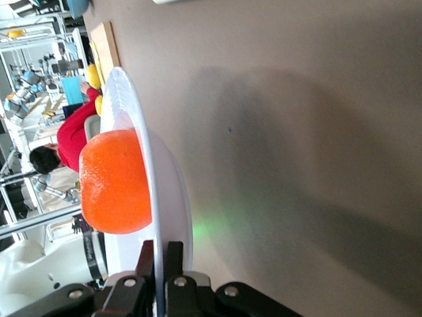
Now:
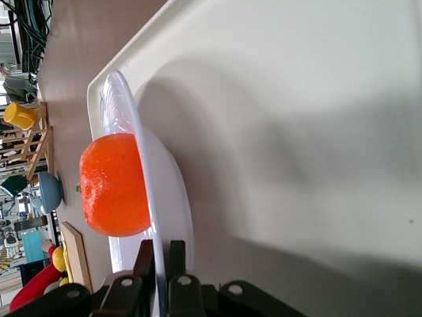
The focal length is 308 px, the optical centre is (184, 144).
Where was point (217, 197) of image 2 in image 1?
out of view
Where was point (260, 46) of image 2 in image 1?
out of view
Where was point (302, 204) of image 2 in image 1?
out of view
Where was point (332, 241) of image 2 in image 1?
out of view
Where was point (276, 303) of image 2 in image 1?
on the gripper
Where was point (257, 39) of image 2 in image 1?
out of view
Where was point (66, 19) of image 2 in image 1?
out of view
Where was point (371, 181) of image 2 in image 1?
out of view
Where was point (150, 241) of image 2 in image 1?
on the gripper
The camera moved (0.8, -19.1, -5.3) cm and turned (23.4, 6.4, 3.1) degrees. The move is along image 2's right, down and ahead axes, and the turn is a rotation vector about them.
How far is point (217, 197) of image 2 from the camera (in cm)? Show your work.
Same point in image 1: out of view, so can't triangulate
Depth ≈ 18.8 cm
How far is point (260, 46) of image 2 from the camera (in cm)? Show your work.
Same point in image 1: out of view, so can't triangulate
Depth ≈ 13.9 cm
